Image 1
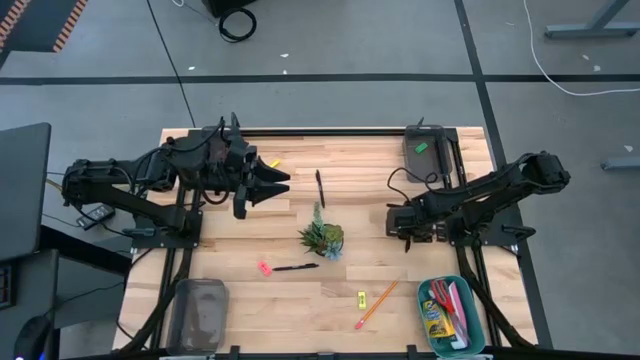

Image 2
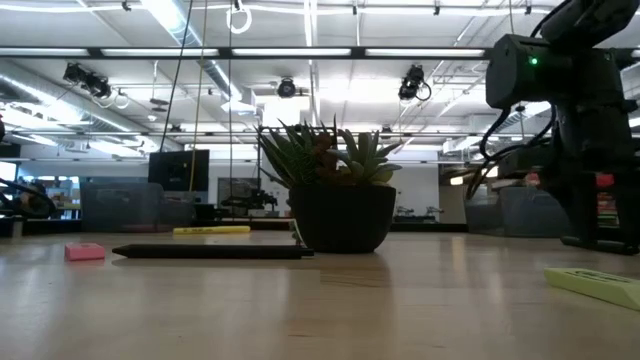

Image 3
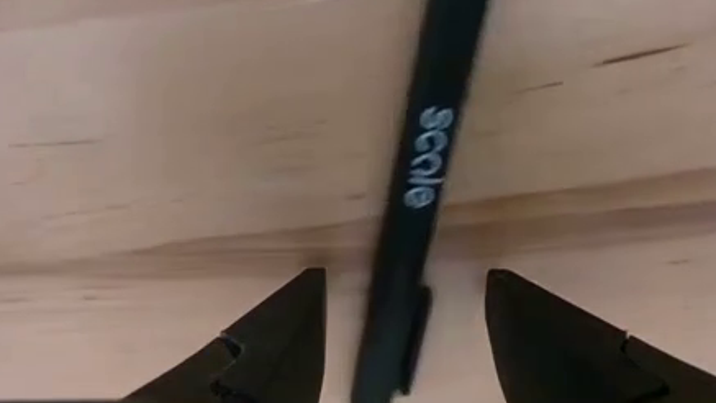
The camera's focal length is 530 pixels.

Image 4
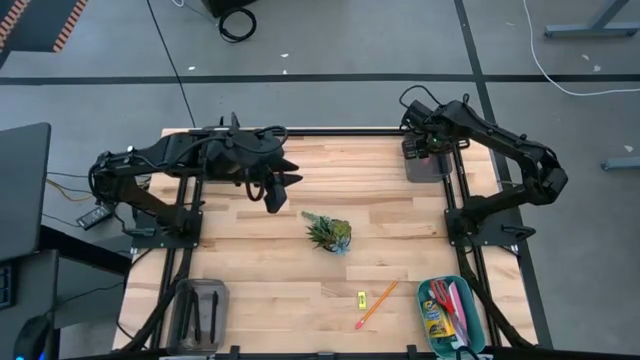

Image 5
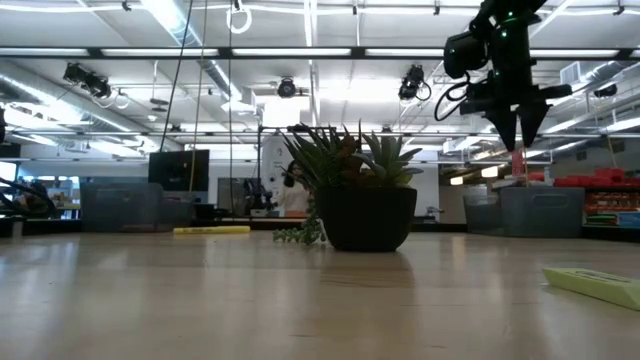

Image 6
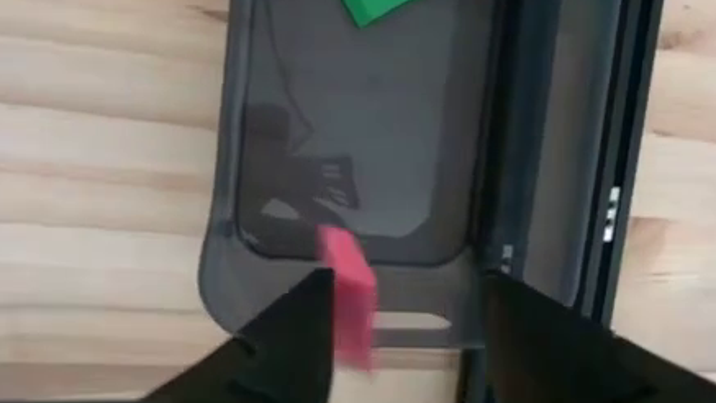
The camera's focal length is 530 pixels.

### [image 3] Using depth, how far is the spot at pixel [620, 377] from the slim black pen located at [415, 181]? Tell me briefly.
About 4.7 centimetres, straight-line.

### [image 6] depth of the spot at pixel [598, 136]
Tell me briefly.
Depth: 23.5 centimetres.

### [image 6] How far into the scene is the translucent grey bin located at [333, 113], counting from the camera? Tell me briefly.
About 24.9 centimetres from the camera.

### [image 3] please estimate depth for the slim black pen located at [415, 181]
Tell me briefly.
About 9.7 centimetres.

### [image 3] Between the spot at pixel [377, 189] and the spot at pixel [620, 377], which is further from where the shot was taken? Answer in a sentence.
I'd go with the spot at pixel [377, 189].

